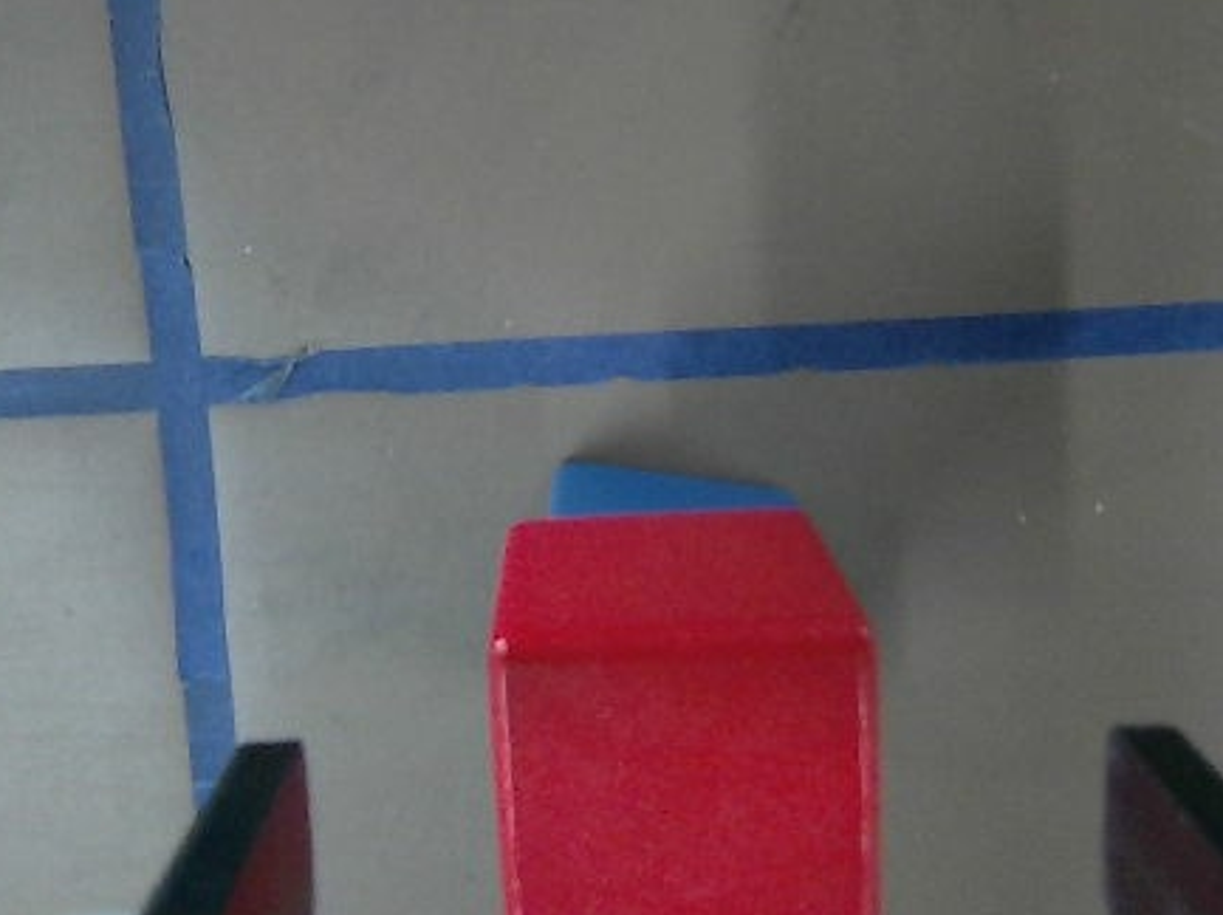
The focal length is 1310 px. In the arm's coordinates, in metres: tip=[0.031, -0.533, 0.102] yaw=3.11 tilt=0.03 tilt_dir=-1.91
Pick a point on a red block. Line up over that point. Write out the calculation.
Red block: at (682, 659)
Spot straight below the gripper: (693, 733)
Offset right in the picture ≈ -0.001 m
Offset up in the picture ≈ 0.010 m
Picture right, in the arm's axes = (cos(yaw), sin(yaw)) = (cos(3.11), sin(3.11)) = (-1.000, 0.032)
Picture up, in the arm's axes = (-sin(yaw), cos(yaw)) = (-0.032, -1.000)
Move = offset right × picture right + offset up × picture up = -0.001 × (-1.000, 0.032) + 0.010 × (-0.032, -1.000) = (0.001, -0.010) m
Goal = tip + move = (0.031, -0.533) + (0.001, -0.010) = (0.032, -0.543) m
Distance to move = √(0.001² + (-0.010)²) = 0.010 m
Lined up to begin with (within 0.02 m)? 0.010 < 0.02, so yes
